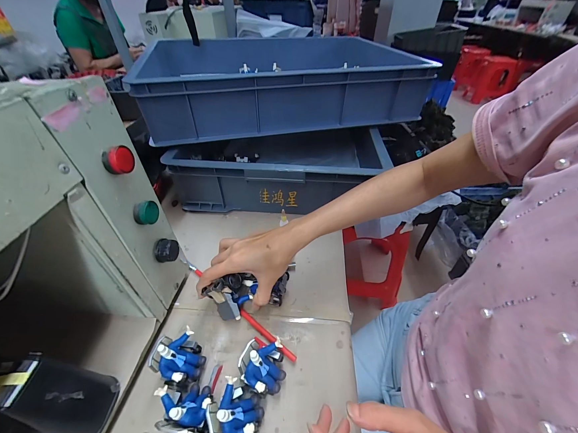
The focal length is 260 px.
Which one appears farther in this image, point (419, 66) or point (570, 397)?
point (419, 66)

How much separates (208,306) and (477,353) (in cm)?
32.7

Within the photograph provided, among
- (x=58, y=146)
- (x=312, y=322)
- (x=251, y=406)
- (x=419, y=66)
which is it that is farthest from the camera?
(x=419, y=66)

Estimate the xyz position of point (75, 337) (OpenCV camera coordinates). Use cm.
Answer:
(-25.4, 14.4, 30.9)

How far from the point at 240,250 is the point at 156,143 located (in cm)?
30.3

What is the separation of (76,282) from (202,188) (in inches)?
10.30

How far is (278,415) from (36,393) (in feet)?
0.722

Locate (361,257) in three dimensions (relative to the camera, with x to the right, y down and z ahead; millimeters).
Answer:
(376, 213, 1313)

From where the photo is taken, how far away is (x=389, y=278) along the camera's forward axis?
107.4 cm

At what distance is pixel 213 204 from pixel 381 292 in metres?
0.865

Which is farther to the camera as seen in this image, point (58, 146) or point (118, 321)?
point (118, 321)

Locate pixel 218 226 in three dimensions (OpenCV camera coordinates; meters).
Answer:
(-0.144, 0.020, 0.522)

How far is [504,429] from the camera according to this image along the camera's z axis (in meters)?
0.201

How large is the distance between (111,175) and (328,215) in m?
0.244

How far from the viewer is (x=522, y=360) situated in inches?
7.39

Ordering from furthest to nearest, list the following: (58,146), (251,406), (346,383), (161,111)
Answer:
1. (161,111)
2. (346,383)
3. (251,406)
4. (58,146)

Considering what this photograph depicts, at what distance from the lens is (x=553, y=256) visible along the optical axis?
174 millimetres

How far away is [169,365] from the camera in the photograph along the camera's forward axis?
28.8 centimetres

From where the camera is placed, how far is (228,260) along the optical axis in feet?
1.103

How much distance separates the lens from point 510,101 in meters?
0.230

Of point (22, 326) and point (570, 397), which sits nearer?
point (570, 397)

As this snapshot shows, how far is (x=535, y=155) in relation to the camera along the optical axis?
0.217 metres

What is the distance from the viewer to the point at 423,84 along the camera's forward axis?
21.15 inches
